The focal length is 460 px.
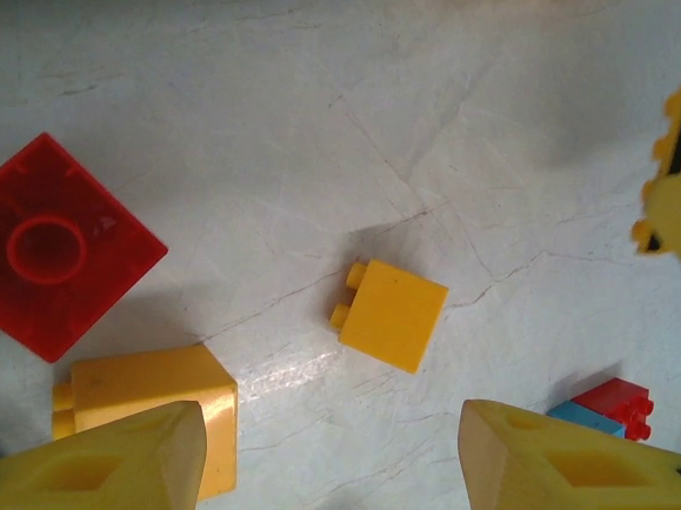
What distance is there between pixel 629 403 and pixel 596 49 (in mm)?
194

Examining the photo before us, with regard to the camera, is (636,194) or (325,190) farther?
(636,194)

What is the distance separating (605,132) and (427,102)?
0.125 meters

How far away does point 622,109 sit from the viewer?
9.89 inches

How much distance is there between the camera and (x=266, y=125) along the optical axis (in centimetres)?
14.7

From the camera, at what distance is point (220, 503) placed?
0.160 meters

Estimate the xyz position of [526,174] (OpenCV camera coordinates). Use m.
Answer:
(0.087, -0.038, 0.217)

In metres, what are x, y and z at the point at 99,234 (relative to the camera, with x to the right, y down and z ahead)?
(-0.048, -0.004, 0.091)

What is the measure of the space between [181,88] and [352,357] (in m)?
0.113

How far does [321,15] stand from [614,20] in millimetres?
172

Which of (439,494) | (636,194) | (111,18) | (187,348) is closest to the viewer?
(111,18)

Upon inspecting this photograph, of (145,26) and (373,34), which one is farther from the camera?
(373,34)

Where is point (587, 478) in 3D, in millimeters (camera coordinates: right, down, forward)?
(38, 35, 72)

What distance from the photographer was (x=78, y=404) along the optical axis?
0.345 feet

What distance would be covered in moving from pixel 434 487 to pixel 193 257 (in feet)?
0.528

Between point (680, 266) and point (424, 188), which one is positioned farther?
point (680, 266)

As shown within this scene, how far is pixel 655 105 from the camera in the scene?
0.268m

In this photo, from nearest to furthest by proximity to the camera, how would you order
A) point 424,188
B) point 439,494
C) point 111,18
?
point 111,18 < point 424,188 < point 439,494

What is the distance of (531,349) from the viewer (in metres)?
0.241

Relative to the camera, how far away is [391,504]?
20.5 cm

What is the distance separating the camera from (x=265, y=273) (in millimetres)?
155

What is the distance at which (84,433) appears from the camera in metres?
0.075

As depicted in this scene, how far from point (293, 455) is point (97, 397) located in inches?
3.41
